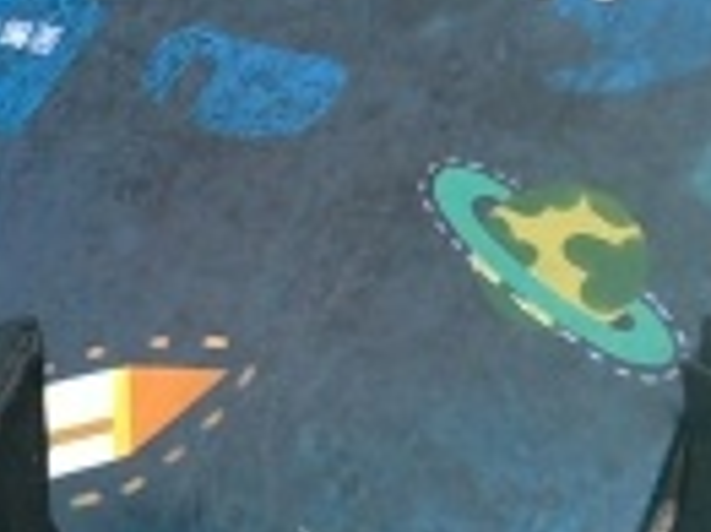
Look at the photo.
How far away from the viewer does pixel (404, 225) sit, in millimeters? 120 millimeters
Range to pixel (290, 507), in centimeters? 10.7 centimeters
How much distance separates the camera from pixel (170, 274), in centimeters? 12.3 centimeters
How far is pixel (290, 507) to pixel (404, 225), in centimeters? 3.1 centimeters
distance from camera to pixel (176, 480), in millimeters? 111 millimeters
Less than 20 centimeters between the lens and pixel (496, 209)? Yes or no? yes
